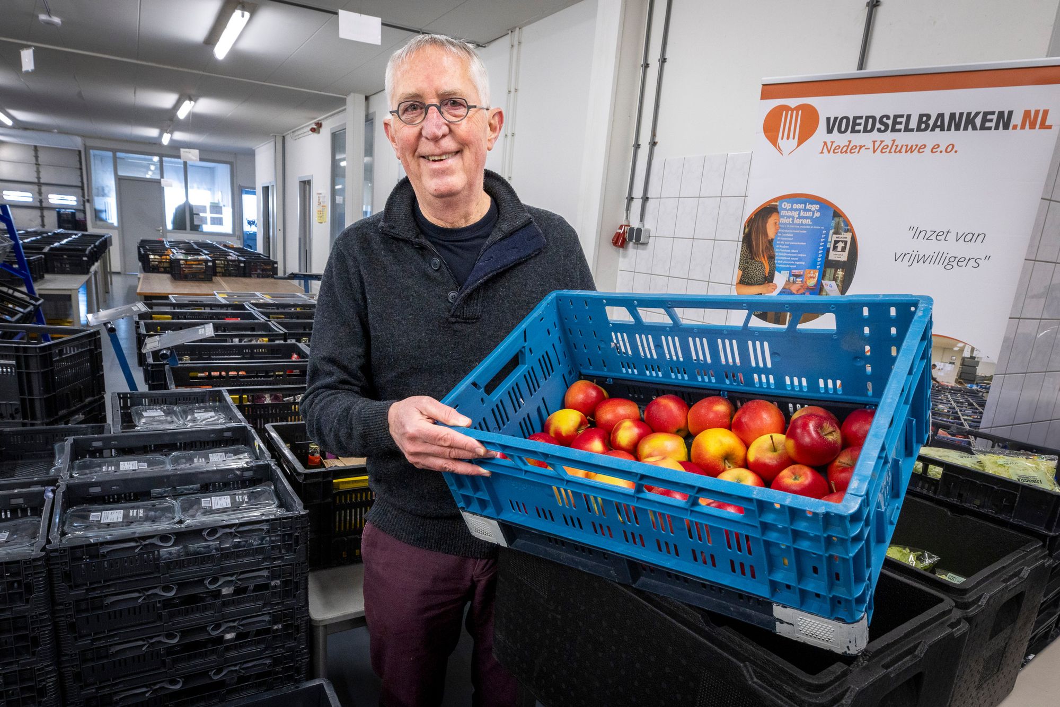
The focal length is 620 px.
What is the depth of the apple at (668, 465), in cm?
92.4
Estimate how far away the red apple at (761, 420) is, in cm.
99.1
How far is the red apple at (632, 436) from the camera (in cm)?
106.0
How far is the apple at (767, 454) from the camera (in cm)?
93.8
